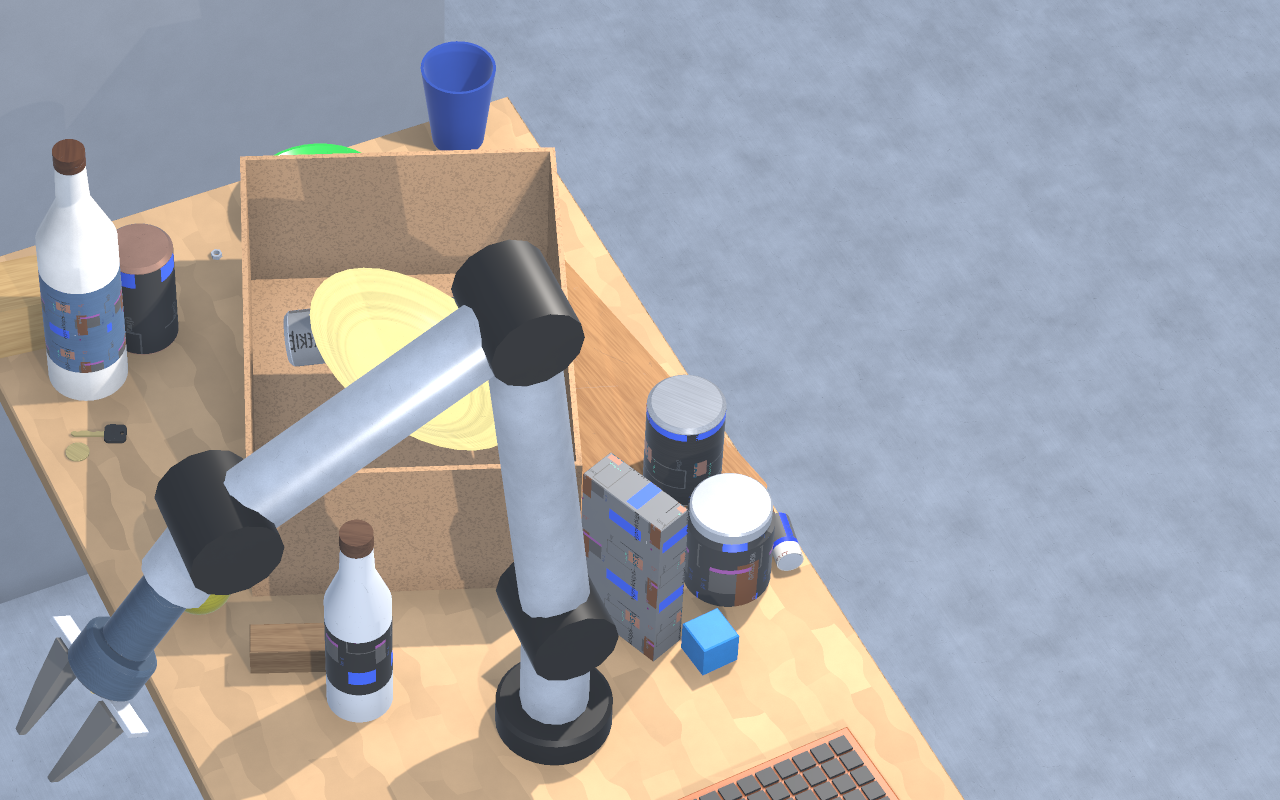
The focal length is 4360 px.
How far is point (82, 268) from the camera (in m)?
4.021
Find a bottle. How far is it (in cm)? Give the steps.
Pixel: (80, 285)
Opposite edges: (38, 273), (119, 266)
Apparent size = √((119 − 38)² + (273 − 266)²) = 81 px
Physical size ≈ 7.6 cm
Depth = focal length × physical size / apparent size = 4360 × 7.6 / 81 = 409.1 cm
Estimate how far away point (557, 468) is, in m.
3.610
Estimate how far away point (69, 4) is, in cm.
433.8
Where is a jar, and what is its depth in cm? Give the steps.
Pixel: (729, 540)
Opposite edges: (727, 606), (733, 473)
Apparent size = √((733 − 727)² + (606 − 473)²) = 133 px
Physical size ≈ 12.4 cm
Depth = focal length × physical size / apparent size = 4360 × 12.4 / 133 = 406.5 cm
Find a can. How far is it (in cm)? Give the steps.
Pixel: (683, 434)
Opposite edges: (645, 438), (723, 442)
Apparent size = √((723 − 645)² + (442 − 438)²) = 78 px
Physical size ≈ 7.2 cm
Depth = focal length × physical size / apparent size = 4360 × 7.2 / 78 = 402.5 cm
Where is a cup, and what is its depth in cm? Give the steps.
Pixel: (458, 93)
Opposite edges: (458, 41), (458, 149)
Apparent size = 149 − 41 = 108 px
Physical size ≈ 10.8 cm
Depth = focal length × physical size / apparent size = 4360 × 10.8 / 108 = 436.0 cm
